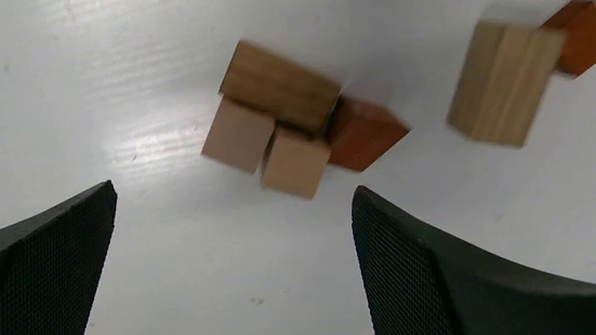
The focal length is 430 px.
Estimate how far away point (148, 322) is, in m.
0.294
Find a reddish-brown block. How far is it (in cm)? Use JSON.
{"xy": [363, 131], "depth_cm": 21.1}
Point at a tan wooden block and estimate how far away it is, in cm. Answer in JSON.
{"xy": [241, 131], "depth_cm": 22.0}
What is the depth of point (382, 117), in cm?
21.1
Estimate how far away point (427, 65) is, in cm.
23.2
